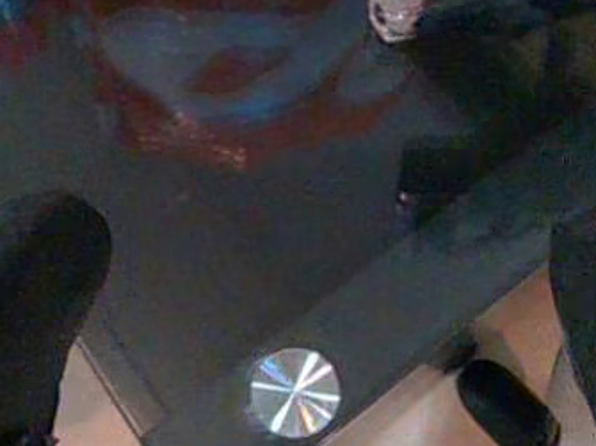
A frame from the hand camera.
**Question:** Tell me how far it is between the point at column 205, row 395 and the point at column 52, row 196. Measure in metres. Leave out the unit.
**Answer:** 0.171

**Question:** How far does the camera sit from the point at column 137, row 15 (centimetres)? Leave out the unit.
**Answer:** 31.0

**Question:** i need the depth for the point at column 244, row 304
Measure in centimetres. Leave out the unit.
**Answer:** 26.5

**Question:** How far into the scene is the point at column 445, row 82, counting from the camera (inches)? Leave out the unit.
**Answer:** 11.9

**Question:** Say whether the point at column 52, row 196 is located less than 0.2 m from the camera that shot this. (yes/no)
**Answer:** Yes.

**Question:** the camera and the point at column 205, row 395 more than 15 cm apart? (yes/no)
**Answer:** Yes.

